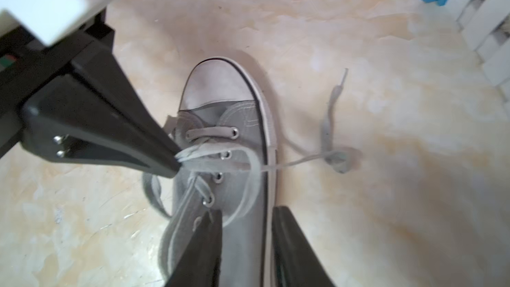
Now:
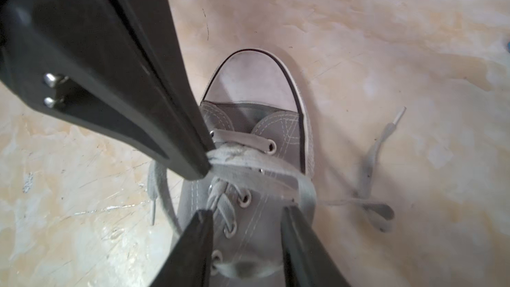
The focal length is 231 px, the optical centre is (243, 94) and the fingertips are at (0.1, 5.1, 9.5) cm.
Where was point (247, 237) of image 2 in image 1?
[224, 203]
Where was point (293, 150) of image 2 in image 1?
[253, 131]
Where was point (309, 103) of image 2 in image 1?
[267, 89]
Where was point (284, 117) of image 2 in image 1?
[242, 107]
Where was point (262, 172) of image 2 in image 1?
[220, 156]
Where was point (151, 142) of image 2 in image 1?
[135, 160]
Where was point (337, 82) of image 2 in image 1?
[289, 66]
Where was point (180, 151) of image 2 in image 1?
[155, 160]
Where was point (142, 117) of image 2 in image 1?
[122, 146]
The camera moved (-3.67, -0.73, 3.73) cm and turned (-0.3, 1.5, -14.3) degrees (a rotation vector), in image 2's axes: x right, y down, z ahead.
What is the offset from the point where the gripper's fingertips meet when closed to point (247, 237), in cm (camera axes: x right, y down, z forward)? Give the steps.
In image 1: (224, 203)
Lens distortion: small
With the camera's turn undone = (224, 203) rotated by (0.3, -1.5, 14.3) degrees = (192, 193)
Shift in x = 192 − 247 = -55 px
Pixels from centre = 192 − 243 = -51 px
Depth = (focal length × move right − pixels from centre × move ahead) ÷ shift = (231 × (-3.67) − (-51) × 3.73) ÷ (-55) = (-847.77 − (-190.23)) ÷ (-55) = -657.54 ÷ (-55) = 12.0 cm
Right of the camera ≈ 0.2 cm
Down from the camera ≈ 7.0 cm
From the fingertips = (right, down, depth) − fingertips = (0.2, 7.0, 12.0) − (0.1, 5.1, 9.5) = (0.1, 1.9, 2.5) cm
Would the fingertips close on that exact spot? no
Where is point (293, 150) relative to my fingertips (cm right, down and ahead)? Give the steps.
In image 1: (253, 131)
Lens distortion: small
With the camera's turn undone = (253, 131) rotated by (0.3, -1.5, 14.3) degrees = (238, 130)
Shift in x = 238 − 293 = -55 px
Pixels from centre = 238 − 243 = -5 px
Depth = (focal length × move right − pixels from centre × move ahead) ÷ shift = (231 × (-3.67) − (-5) × 3.73) ÷ (-55) = (-847.77 − (-18.65)) ÷ (-55) = -829.12 ÷ (-55) = 15.1 cm
Right of the camera ≈ 3.2 cm
Down from the camera ≈ 3.5 cm
From the fingertips = (right, down, depth) − fingertips = (3.2, 3.5, 15.1) − (0.1, 5.1, 9.5) = (3.1, -1.6, 5.6) cm
Would the fingertips close on that exact spot? no
